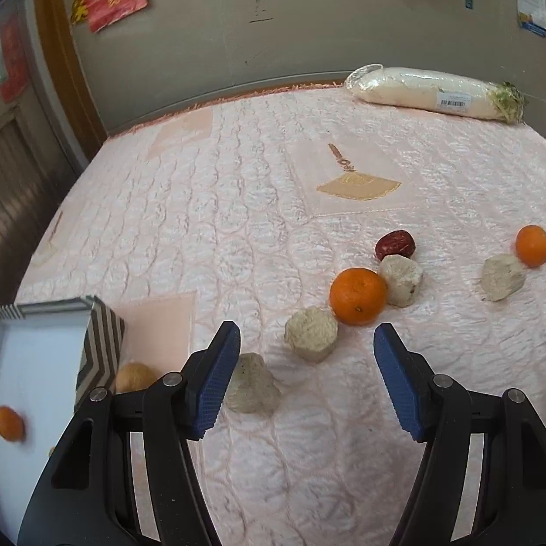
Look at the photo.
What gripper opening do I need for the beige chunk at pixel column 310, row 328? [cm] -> around 2.8 cm
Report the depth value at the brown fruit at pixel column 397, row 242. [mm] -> around 169 mm
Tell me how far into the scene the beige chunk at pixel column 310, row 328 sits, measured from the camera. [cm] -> around 13.9 cm
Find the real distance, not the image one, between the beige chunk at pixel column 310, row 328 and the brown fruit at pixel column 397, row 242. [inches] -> around 3.2 in
